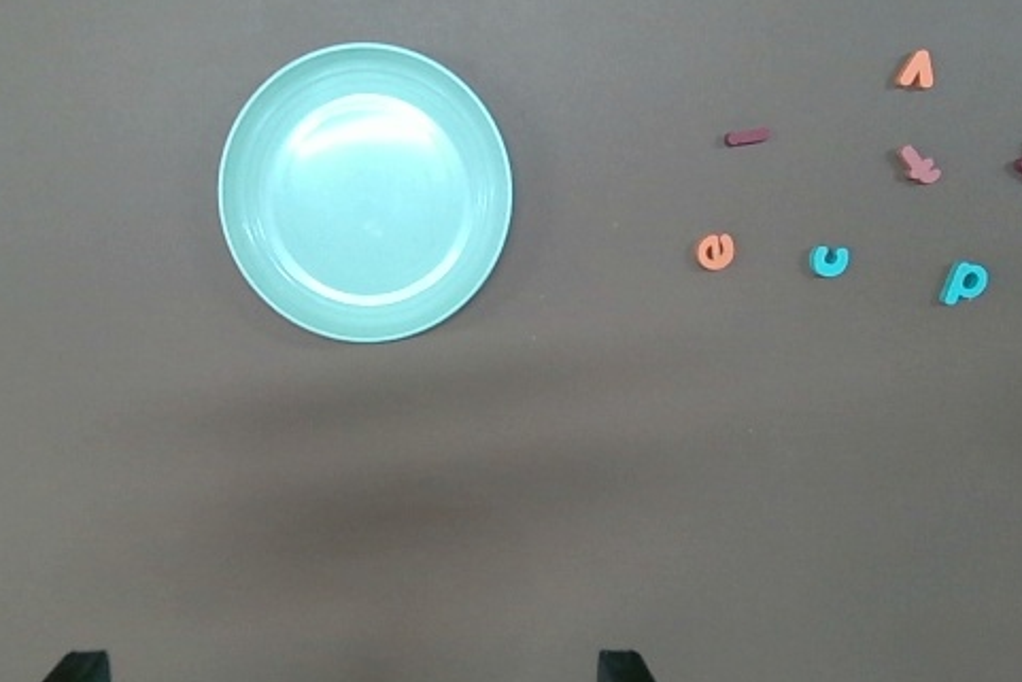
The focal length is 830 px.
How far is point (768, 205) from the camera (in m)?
0.58
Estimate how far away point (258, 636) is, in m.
0.65
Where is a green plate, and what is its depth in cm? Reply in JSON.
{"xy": [366, 166], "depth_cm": 56.9}
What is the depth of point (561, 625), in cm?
64.4
